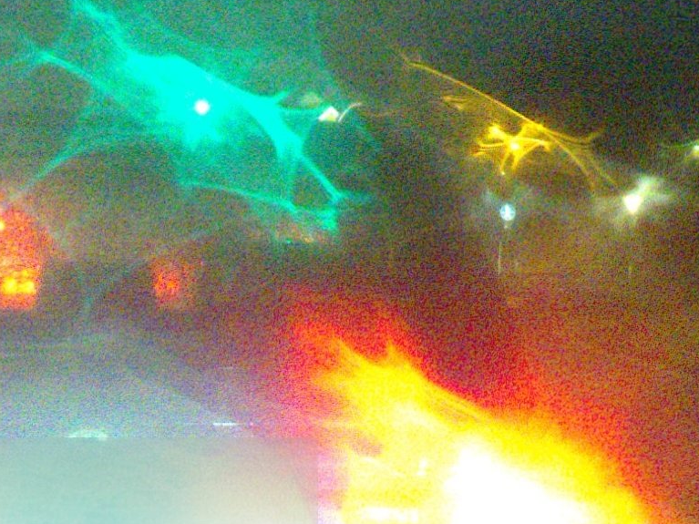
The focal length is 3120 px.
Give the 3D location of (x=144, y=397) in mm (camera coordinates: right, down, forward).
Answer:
(-349, 229, 5295)

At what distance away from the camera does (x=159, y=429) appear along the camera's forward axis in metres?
5.29

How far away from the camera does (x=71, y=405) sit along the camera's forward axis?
17.4 feet

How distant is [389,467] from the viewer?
17.4ft

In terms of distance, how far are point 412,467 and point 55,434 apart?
2.00 ft

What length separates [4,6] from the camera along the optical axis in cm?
537

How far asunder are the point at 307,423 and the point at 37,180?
65cm

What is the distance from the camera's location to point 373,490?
5335 millimetres

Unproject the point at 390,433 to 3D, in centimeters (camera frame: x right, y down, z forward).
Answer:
(7, 29, 531)

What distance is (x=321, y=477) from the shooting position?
5.31m

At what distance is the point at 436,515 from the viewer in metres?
5.35

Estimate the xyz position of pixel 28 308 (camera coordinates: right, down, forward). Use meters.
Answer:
(-0.55, 0.08, 5.30)

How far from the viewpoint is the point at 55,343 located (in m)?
5.29

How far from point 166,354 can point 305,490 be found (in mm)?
331

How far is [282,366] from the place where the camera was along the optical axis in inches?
210

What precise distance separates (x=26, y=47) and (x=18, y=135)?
0.24 metres

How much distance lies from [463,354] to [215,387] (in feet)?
1.41

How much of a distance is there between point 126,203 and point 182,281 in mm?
257
